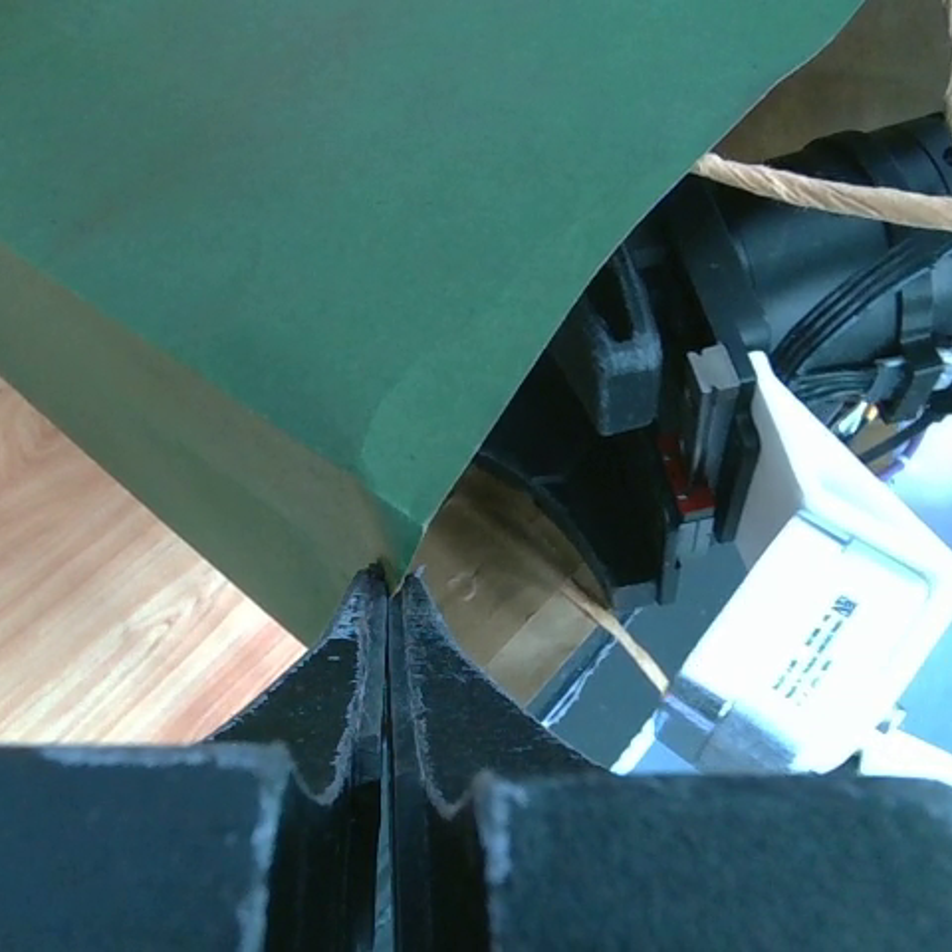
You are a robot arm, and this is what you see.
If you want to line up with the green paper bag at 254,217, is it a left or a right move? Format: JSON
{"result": "left"}

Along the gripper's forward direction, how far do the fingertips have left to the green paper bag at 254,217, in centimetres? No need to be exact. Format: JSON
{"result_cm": 5}

